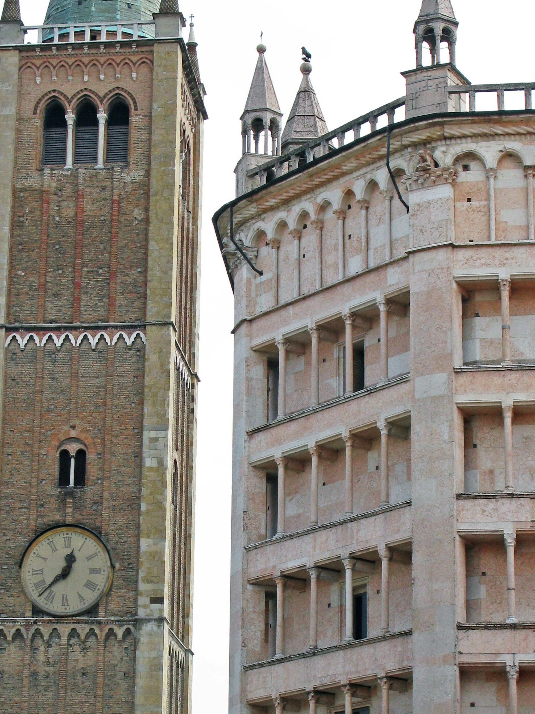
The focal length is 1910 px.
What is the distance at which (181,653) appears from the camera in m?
58.5

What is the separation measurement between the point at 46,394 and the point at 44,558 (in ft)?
16.8

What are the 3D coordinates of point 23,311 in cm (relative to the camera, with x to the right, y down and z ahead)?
(-741, -139, 5813)

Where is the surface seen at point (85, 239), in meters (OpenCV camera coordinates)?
(-5.60, -3.61, 58.86)

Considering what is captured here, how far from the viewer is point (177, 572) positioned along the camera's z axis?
5831 cm

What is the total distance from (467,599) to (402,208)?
29.1 feet

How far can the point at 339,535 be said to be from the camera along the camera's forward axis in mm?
41691

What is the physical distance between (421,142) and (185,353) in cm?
2043

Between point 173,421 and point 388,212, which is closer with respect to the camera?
point 388,212

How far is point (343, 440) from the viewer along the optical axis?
139 feet

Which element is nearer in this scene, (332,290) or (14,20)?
(332,290)

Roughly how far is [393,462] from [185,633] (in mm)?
19573

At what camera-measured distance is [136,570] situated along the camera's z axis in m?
55.4

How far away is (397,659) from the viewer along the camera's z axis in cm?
3943

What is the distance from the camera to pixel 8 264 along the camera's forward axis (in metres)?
58.5

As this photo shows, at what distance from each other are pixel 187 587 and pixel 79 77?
1652 cm

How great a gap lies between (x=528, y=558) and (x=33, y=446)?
21226 mm

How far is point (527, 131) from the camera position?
4157 centimetres

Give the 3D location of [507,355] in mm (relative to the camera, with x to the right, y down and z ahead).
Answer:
(5104, -40, 40546)

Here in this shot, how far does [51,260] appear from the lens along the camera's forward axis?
192 ft

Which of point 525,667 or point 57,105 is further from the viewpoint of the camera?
point 57,105
